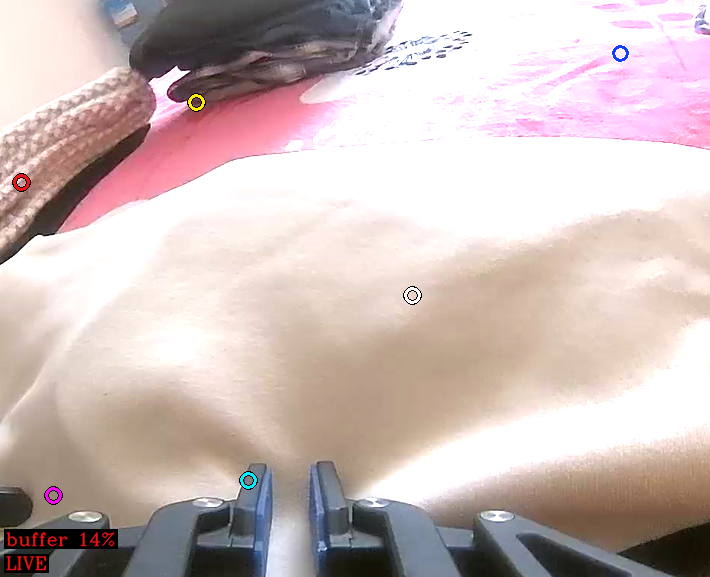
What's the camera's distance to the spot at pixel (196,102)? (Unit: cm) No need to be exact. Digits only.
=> 62
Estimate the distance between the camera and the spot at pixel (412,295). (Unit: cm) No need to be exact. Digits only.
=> 17
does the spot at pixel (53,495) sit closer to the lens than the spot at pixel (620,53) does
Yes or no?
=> yes
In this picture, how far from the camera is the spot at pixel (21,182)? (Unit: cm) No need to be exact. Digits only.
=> 44
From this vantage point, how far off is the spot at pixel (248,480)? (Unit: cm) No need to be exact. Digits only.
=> 11
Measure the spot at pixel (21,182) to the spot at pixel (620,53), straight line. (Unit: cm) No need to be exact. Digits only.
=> 53
